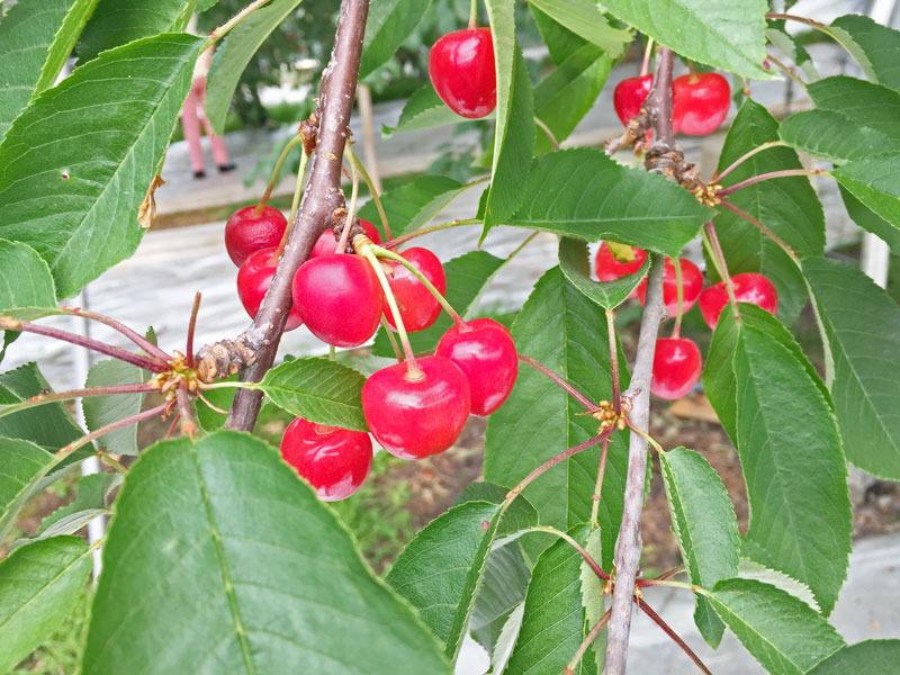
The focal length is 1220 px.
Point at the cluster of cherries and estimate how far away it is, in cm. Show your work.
Pixel: (351, 321)
Edge pixels: (254, 206), (455, 440)
Size in the image = sqrt((455 - 254)^2 + (440 - 206)^2) = 308 px
Physical size ≈ 7.0 cm
Distance from the camera = focal length * physical size / size in the image = 1220 * 7.0 / 308 = 27.7 cm
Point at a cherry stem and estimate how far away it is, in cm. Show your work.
Pixel: (395, 314)
Edge pixels: (369, 245), (417, 378)
Size in the image = sqrt((417 - 369)^2 + (378 - 245)^2) = 141 px
Physical size ≈ 3.0 cm
Distance from the camera = focal length * physical size / size in the image = 1220 * 3.0 / 141 = 26.0 cm
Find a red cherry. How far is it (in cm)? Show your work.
Pixel: (416, 407)
Edge pixels: (368, 423), (468, 390)
Size in the image = sqrt((468 - 368)^2 + (423 - 390)^2) = 105 px
Physical size ≈ 2.2 cm
Distance from the camera = focal length * physical size / size in the image = 1220 * 2.2 / 105 = 25.6 cm
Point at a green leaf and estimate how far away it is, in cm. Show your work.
Pixel: (556, 413)
Edge pixels: (552, 271), (606, 565)
Size in the image = sqrt((606 - 552)^2 + (565 - 271)^2) = 299 px
Physical size ≈ 8.8 cm
Distance from the camera = focal length * physical size / size in the image = 1220 * 8.8 / 299 = 35.9 cm
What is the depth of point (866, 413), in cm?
40.7
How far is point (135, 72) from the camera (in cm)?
26.9
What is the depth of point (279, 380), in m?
0.257
